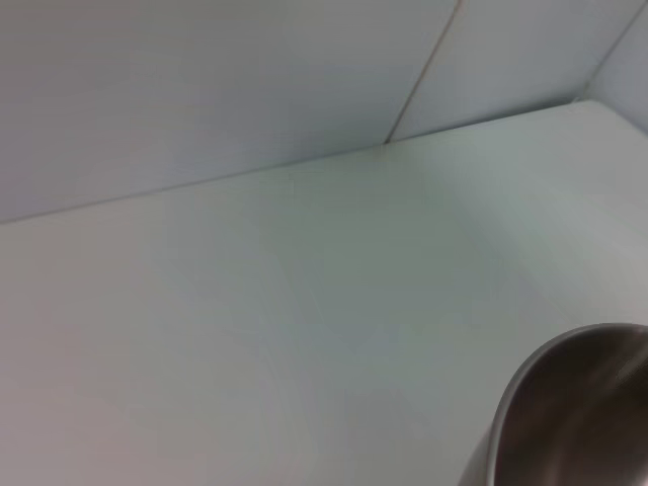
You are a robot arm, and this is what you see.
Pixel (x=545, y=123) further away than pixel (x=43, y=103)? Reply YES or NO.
YES.
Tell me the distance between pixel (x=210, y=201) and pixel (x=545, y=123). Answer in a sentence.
It's about 0.415 meters.
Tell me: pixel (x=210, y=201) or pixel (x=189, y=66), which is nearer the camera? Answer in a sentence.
The closer one is pixel (x=189, y=66).
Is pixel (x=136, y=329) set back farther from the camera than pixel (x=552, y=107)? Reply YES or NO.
NO.
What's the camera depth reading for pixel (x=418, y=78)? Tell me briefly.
0.501 meters or so.
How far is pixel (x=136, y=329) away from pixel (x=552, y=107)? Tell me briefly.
Approximately 0.554 meters.
